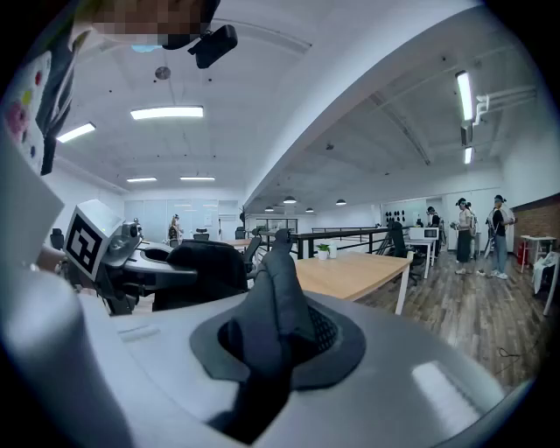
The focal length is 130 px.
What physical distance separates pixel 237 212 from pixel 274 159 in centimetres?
423.5

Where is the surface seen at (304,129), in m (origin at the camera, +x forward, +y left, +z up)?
(1.310, -0.284, 1.083)

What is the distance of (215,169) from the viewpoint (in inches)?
197.21

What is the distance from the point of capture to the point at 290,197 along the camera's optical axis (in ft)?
18.029

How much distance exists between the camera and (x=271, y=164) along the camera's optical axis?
2335 millimetres

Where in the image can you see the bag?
(206,269)

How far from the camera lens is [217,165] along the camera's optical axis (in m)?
4.864

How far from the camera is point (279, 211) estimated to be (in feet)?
23.474

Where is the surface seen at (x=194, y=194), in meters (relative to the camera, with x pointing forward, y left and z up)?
(5.139, 3.747, 1.270)

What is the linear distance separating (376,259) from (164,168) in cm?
703.7

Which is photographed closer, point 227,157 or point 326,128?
point 326,128

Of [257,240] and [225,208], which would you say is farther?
[225,208]

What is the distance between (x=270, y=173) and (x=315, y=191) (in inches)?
210.28

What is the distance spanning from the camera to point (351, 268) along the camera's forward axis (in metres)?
1.016

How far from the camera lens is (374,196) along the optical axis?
564.4 centimetres

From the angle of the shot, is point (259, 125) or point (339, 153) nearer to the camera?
point (259, 125)

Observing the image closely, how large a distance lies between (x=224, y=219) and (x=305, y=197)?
4.483 metres

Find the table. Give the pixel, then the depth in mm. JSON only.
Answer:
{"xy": [359, 271], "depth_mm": 913}

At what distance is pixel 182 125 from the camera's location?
2.487 metres
